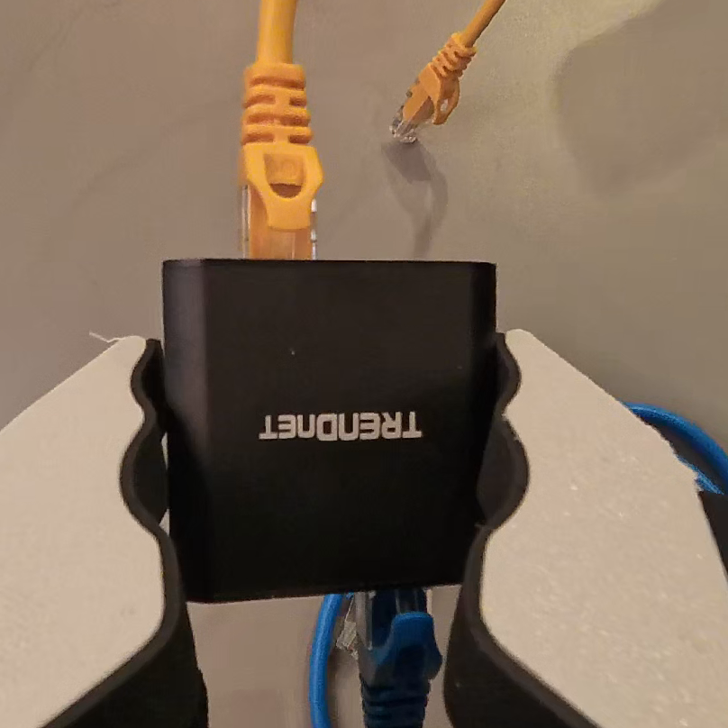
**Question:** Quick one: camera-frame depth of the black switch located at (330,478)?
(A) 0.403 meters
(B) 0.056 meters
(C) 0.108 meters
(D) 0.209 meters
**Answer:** C

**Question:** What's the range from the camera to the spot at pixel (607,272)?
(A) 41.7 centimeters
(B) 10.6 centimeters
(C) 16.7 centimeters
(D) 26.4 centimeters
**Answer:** D

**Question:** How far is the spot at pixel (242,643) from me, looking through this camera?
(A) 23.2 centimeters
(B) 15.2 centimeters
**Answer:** A

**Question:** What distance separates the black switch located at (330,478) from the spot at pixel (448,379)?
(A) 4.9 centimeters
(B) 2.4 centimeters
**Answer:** B

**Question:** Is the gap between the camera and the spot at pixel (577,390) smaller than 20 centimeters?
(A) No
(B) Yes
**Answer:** B

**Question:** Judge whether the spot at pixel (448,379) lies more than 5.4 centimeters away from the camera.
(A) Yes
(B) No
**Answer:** A

